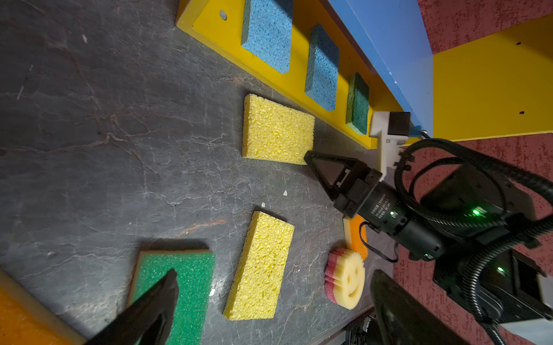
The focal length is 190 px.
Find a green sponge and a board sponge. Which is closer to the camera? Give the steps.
Green sponge: at (358, 95), depth ≈ 43.5 cm
Board sponge: at (254, 292), depth ≈ 24.5 cm
Compare the depths: 24.5 < 43.5
Closer: board sponge
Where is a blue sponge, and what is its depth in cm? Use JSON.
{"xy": [268, 15], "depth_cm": 25.6}
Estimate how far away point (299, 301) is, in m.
0.329
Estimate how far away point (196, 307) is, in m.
0.191
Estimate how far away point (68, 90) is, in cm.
14.8
